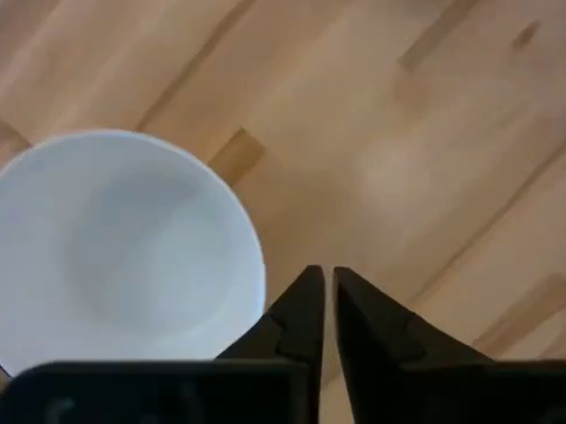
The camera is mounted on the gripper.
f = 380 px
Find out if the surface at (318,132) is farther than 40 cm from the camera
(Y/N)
N
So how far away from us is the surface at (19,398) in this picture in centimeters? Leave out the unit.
3.6
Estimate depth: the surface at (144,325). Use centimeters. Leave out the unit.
27.4
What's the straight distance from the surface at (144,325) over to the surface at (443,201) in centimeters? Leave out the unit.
22.8
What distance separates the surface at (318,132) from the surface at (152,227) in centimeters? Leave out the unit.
13.1
